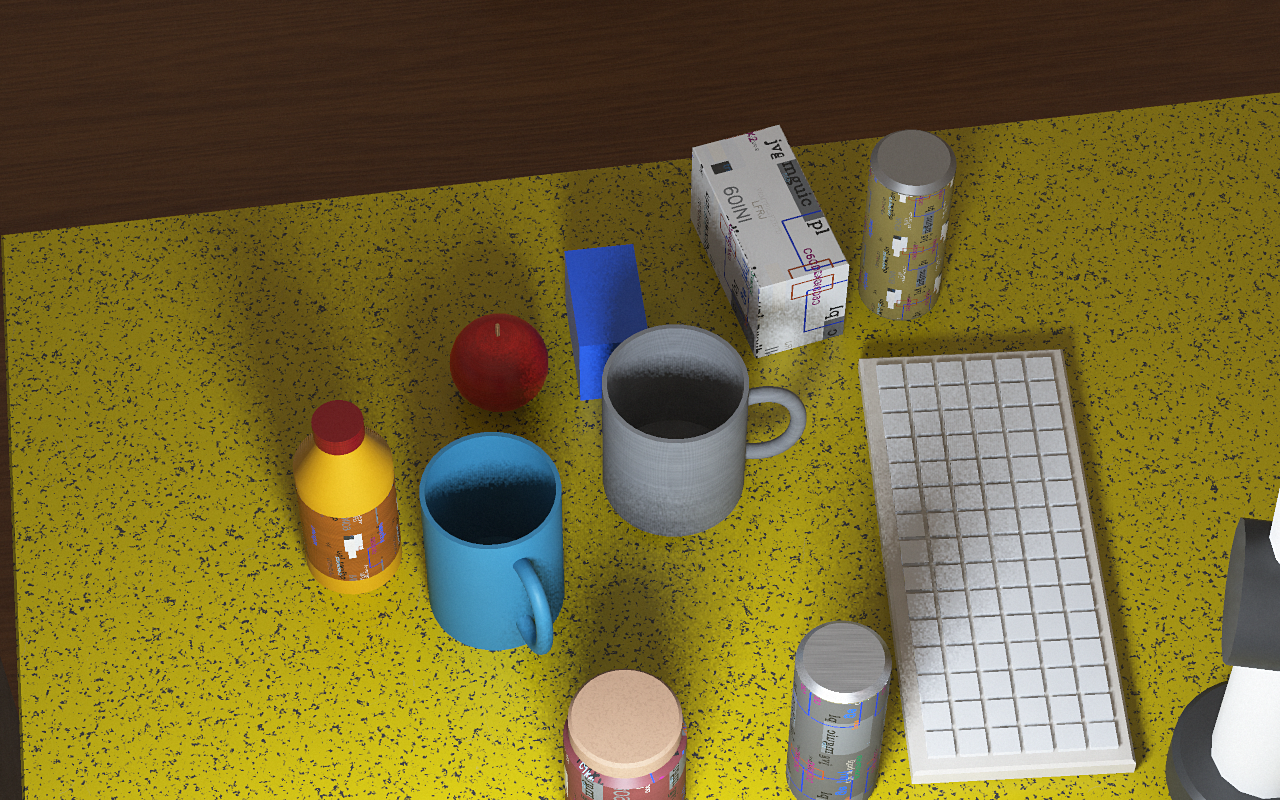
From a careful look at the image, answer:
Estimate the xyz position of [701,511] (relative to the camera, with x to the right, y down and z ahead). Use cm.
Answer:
(3.7, 6.8, 190.4)

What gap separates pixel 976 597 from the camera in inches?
73.82

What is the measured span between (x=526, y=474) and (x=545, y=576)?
6.3 cm

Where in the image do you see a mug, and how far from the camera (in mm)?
(494,510), 1892 mm

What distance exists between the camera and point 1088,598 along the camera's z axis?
6.151ft

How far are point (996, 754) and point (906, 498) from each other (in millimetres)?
183

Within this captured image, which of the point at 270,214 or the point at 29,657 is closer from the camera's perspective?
the point at 29,657

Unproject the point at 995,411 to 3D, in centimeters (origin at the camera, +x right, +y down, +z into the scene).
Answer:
(22.2, 0.7, 195.6)

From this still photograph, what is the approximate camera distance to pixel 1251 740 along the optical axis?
173.5 centimetres

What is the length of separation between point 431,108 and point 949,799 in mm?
1547

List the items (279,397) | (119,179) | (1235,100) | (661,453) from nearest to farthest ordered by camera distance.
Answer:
(661,453)
(279,397)
(1235,100)
(119,179)

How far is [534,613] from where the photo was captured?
179.3 centimetres

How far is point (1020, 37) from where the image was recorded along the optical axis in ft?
10.74

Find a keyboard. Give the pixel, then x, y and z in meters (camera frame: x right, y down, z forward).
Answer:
(992, 569), at (0.212, 0.102, 1.887)

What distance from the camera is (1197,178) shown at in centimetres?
209.0

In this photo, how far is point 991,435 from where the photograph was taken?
6.381 ft

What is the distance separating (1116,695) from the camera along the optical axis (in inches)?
72.41

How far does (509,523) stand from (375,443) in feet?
0.39
